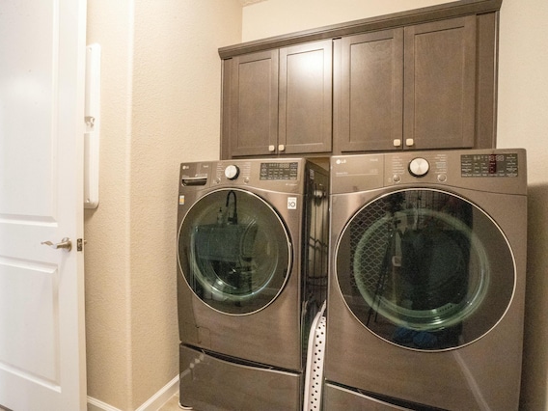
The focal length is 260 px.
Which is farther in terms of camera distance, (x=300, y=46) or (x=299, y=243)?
(x=300, y=46)

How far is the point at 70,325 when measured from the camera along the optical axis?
116 cm

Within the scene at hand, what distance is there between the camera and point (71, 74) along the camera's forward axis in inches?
45.4

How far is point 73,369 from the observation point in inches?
45.8

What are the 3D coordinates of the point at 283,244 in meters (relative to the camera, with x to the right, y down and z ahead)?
(0.04, 0.17, 1.14)

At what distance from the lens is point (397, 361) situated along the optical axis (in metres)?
0.99

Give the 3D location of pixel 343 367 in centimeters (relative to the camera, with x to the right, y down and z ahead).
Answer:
(29, 66, 107)

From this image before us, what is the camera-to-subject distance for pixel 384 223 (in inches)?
39.2

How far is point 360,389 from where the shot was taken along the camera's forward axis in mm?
1051

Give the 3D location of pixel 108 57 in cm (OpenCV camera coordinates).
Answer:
(-79, -71, 123)

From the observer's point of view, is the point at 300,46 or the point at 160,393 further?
the point at 300,46

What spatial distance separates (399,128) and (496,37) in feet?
1.99

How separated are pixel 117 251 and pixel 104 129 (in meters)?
0.59

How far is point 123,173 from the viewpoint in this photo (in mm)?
1205

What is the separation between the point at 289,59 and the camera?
1637 millimetres

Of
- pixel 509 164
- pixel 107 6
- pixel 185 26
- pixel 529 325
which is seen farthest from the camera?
pixel 185 26

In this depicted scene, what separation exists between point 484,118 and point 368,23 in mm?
803

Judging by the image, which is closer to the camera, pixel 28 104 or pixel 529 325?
pixel 529 325

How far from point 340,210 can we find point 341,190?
0.08 metres

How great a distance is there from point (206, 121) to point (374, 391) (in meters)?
1.67

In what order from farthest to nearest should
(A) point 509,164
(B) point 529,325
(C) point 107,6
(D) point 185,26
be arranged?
1. (D) point 185,26
2. (C) point 107,6
3. (B) point 529,325
4. (A) point 509,164

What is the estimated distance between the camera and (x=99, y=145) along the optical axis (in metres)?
1.25

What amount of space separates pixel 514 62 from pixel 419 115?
403 mm
